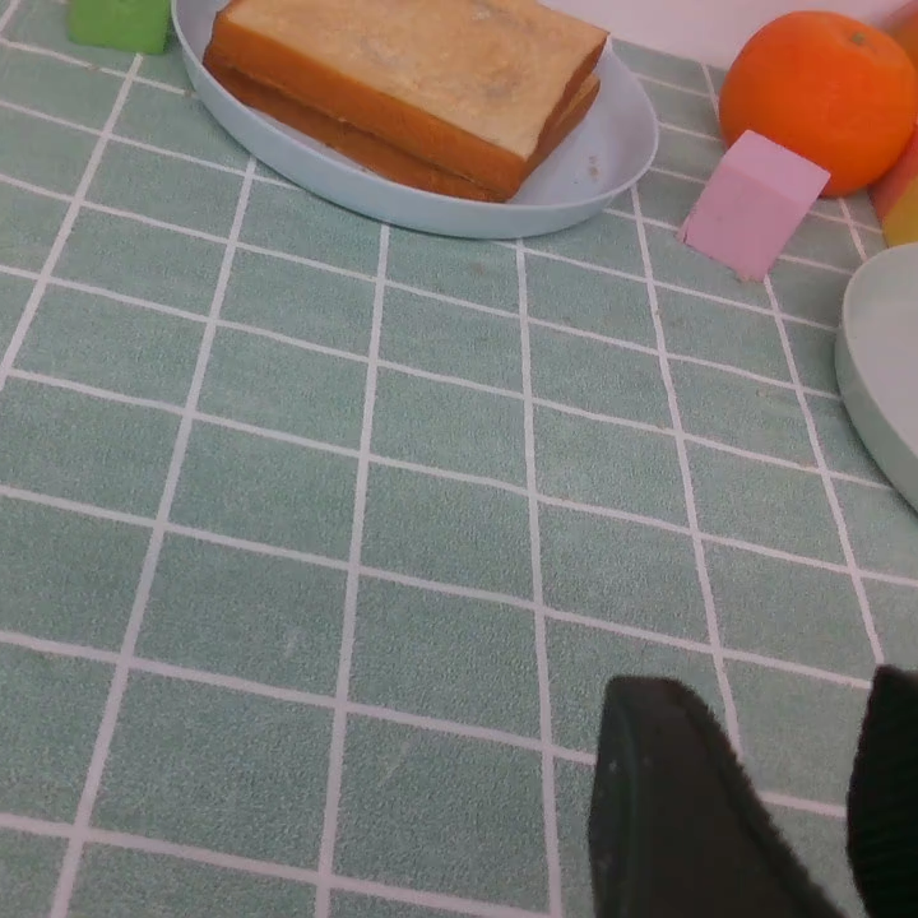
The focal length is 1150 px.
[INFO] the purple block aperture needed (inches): 1.4
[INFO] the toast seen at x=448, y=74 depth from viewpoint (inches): 16.0
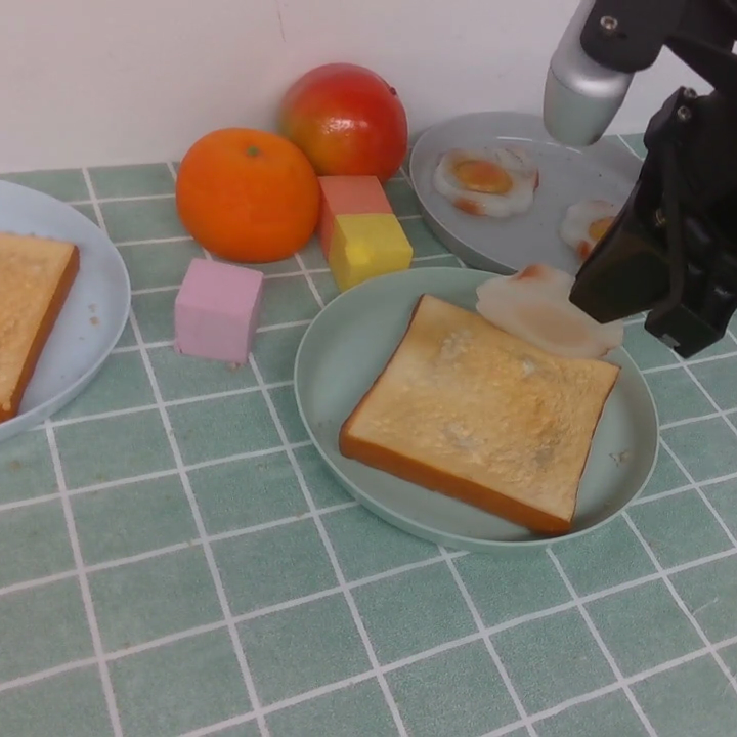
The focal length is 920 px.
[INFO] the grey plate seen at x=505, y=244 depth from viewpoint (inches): 23.9
